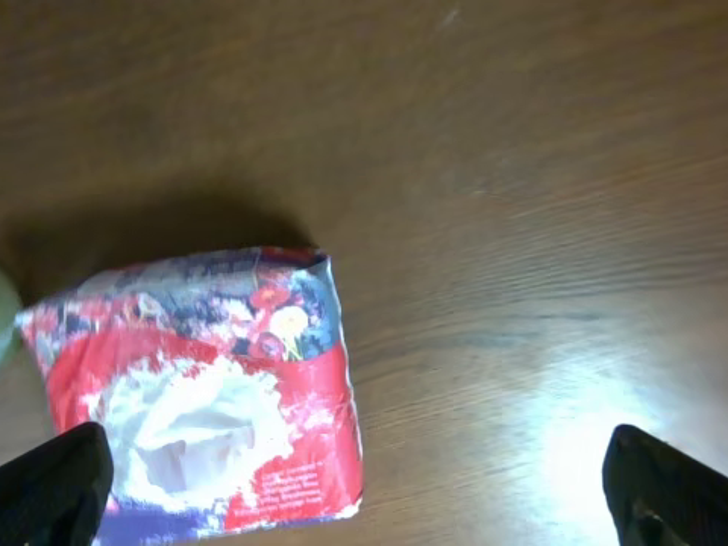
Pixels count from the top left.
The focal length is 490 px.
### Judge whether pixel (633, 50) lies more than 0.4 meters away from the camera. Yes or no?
No

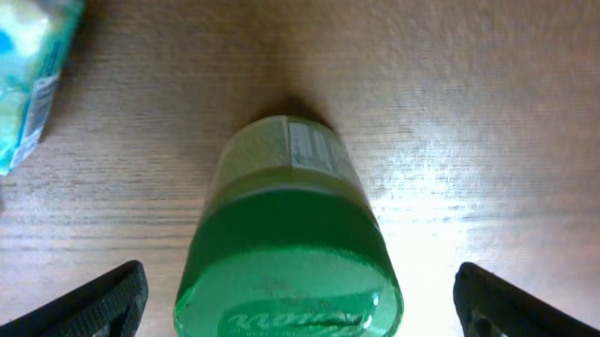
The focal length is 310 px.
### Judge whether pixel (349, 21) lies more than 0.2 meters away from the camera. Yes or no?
No

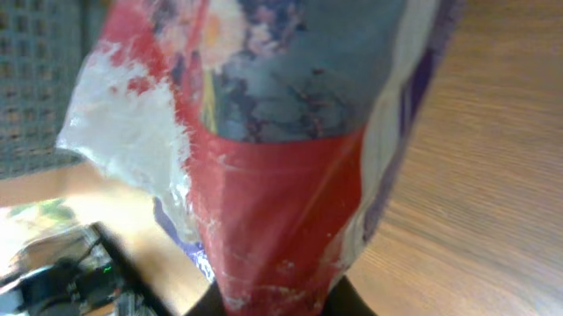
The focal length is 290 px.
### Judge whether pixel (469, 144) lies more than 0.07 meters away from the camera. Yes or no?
Yes

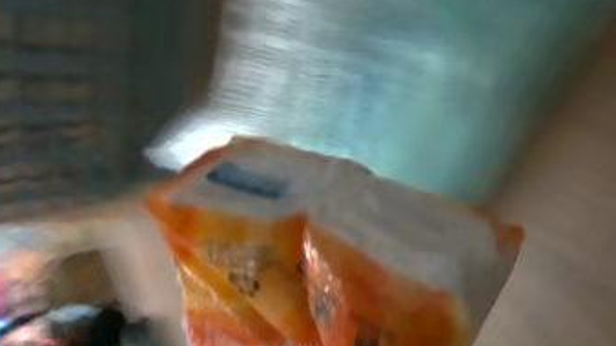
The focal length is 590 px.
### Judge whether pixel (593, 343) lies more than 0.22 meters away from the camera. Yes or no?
No

